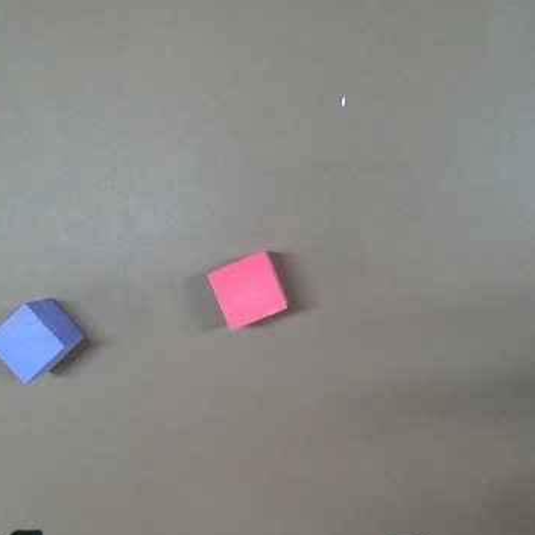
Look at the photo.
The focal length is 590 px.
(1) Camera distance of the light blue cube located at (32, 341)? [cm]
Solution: approximately 58.7cm
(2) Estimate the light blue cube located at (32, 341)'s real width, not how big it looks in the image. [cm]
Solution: approximately 7.7cm
